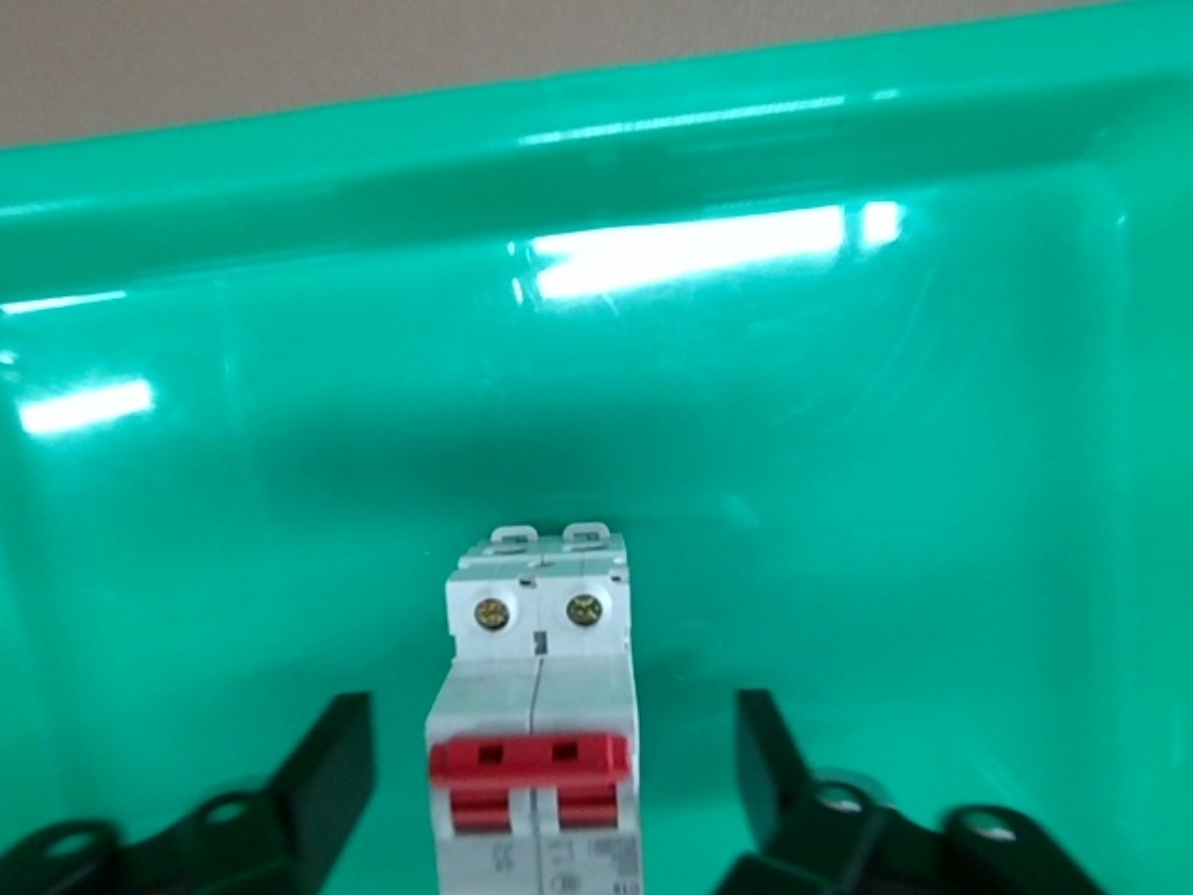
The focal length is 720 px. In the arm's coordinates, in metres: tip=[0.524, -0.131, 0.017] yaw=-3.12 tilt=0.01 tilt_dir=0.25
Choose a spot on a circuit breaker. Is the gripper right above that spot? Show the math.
Circuit breaker: at (532, 722)
Where the gripper would land: (553, 713)
Error right in the picture ~ -0.001 m
Error up in the picture ~ 0.019 m
Picture right, in the arm's axes = (cos(yaw), sin(yaw)) = (cos(-3.12), sin(-3.12)) = (-1.000, -0.022)
Picture up, in the arm's axes = (-sin(yaw), cos(yaw)) = (0.022, -1.000)
Move = error right * picture right + error up * picture up = -0.001 * (-1.000, -0.022) + 0.019 * (0.022, -1.000) = (0.001, -0.019) m
Goal = tip + move = (0.524, -0.131) + (0.001, -0.019) = (0.525, -0.150) m
Distance to move = sqrt(0.001**2 + (-0.019)**2) = 0.019 m
Lined up (within 0.02 m)? 0.019 < 0.02, so yes
